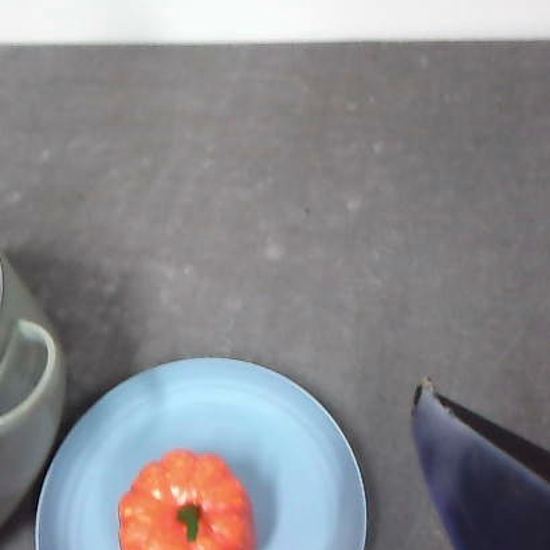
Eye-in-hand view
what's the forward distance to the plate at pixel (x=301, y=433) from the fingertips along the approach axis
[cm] 22.6
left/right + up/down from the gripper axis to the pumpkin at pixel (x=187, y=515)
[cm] 0.9 to the left, 16.4 down
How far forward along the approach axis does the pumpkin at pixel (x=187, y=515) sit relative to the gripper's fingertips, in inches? 5.8
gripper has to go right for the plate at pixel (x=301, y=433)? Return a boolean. True
